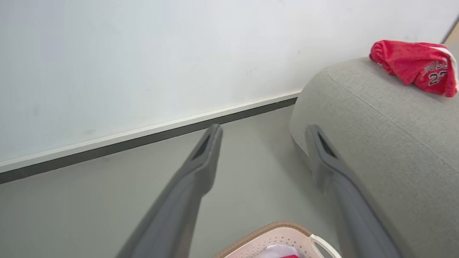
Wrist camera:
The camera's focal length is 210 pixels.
the crumpled red garment actual length (millimeters):
186
true width of the crumpled red garment (millimeters):
86
the grey seat to the crumpled red garment dist (millimeters):
187
